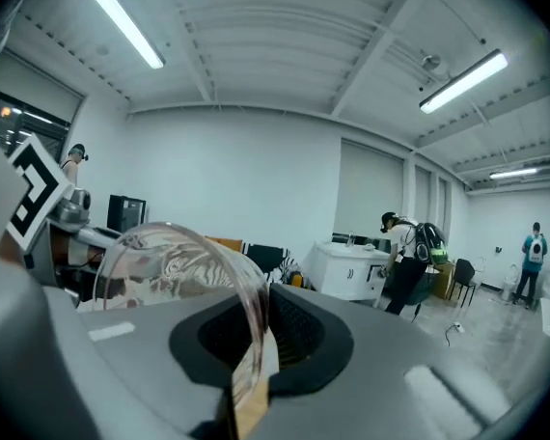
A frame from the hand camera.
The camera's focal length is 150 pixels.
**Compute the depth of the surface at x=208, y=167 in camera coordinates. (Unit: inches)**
79.3 in.

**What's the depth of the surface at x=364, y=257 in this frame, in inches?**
65.8 in.

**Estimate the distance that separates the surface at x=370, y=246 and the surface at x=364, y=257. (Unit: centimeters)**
17.3 cm.

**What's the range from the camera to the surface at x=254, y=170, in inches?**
81.3 in.

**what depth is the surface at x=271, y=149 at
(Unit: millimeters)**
2076 mm.

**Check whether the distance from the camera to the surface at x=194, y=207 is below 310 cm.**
Yes.

